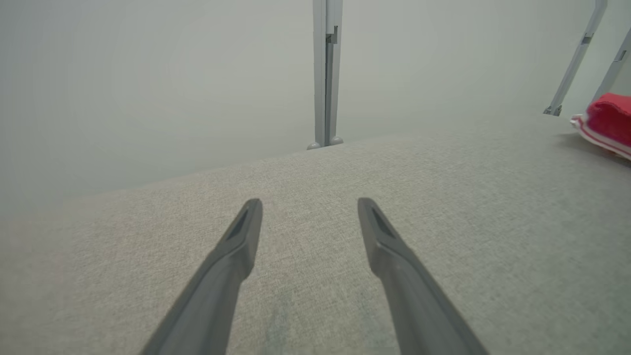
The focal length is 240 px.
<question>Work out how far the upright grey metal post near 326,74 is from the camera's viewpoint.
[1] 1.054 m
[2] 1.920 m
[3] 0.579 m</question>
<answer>3</answer>
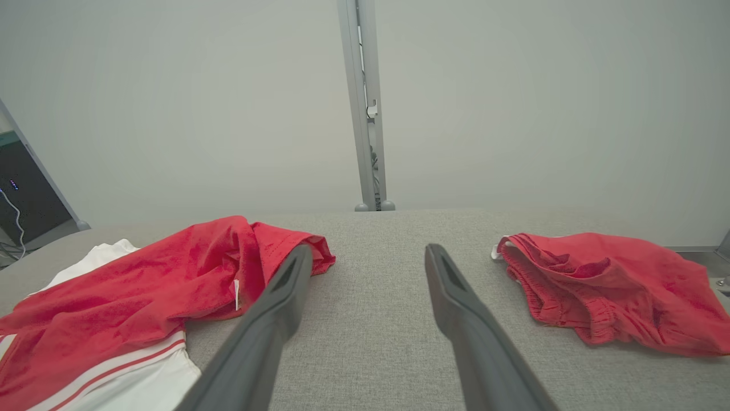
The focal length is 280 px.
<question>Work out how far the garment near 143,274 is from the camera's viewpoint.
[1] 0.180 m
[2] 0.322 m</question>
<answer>2</answer>
